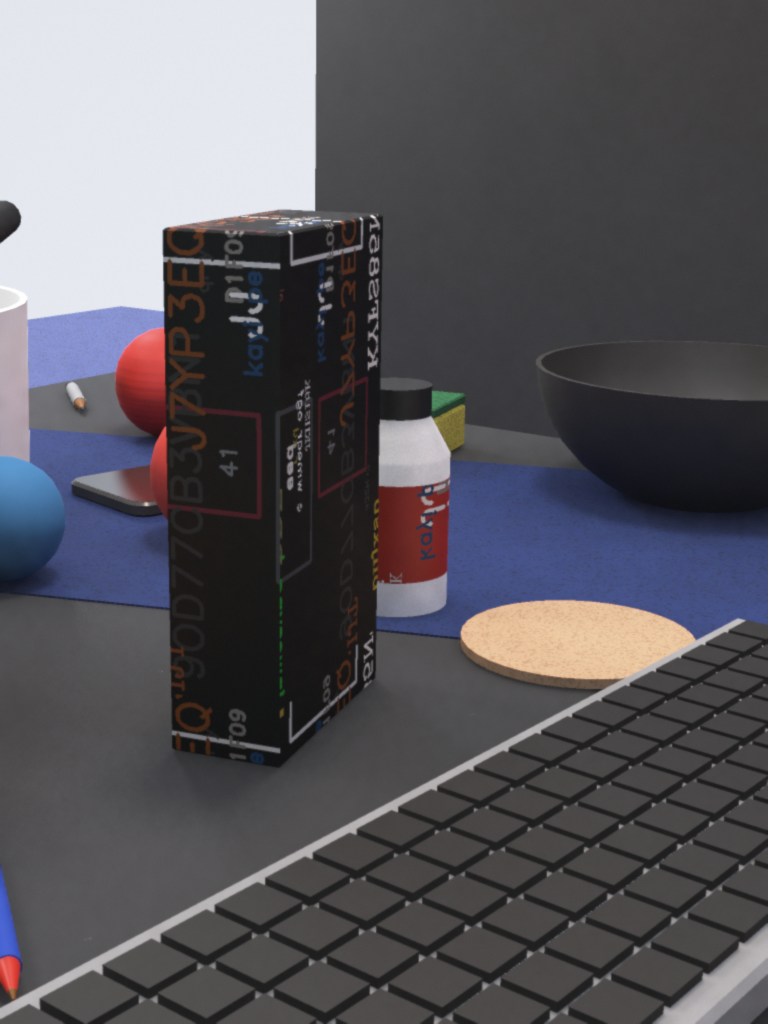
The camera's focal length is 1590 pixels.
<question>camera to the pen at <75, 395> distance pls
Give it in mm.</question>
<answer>Approximately 1116 millimetres.</answer>
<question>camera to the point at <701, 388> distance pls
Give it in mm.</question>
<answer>Approximately 974 millimetres.</answer>
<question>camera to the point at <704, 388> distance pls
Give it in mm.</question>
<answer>Approximately 973 millimetres.</answer>
